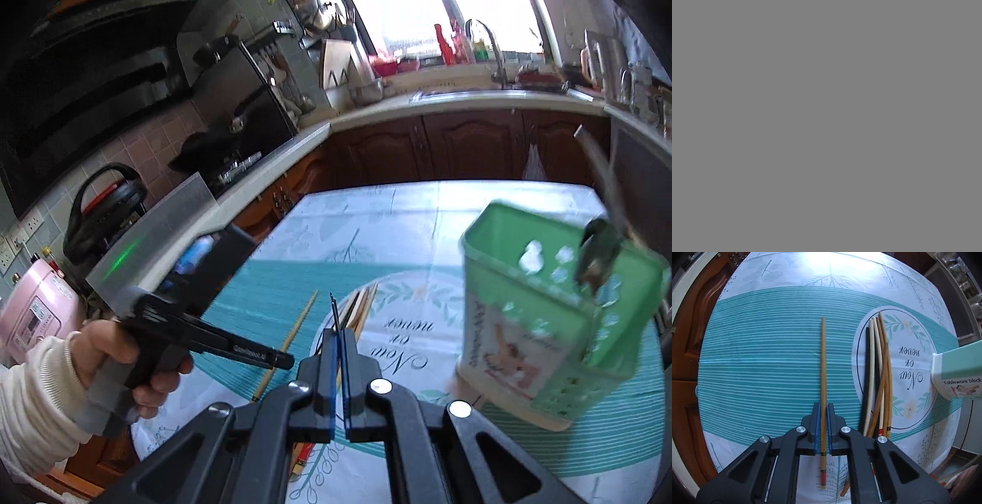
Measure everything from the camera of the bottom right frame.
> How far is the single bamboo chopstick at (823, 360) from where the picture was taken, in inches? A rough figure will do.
5
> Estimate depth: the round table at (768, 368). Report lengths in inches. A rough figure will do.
5
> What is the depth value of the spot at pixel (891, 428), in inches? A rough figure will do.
6
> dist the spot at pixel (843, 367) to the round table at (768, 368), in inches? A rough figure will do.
3
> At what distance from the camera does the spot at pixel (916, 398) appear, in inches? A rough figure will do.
6
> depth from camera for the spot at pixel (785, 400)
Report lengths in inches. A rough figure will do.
5
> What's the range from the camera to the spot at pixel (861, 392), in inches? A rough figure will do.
5
